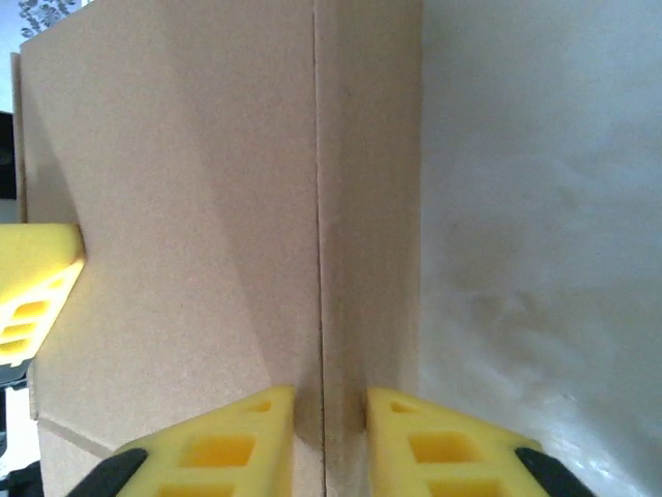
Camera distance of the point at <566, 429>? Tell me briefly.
The distance between the lens and the point at <566, 429> is 9.3cm.

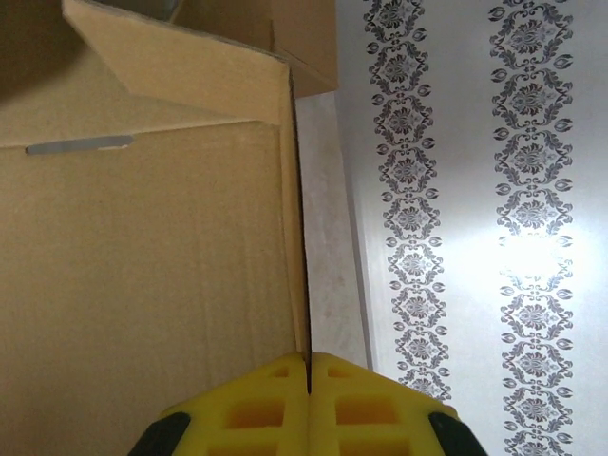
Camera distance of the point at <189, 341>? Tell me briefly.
The distance between the lens and the point at <189, 341> is 13.0cm.

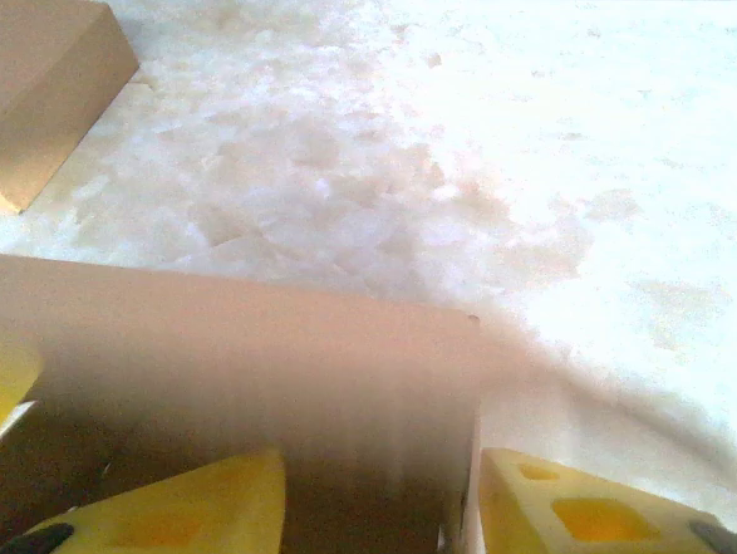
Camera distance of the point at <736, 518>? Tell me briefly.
The distance between the lens and the point at <736, 518> is 21.4cm.

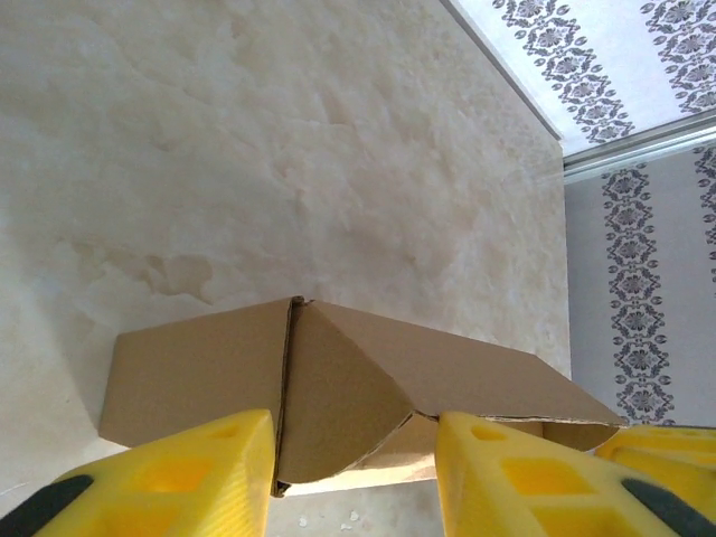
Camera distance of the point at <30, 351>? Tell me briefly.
The distance between the lens and the point at <30, 351> is 20.0cm.

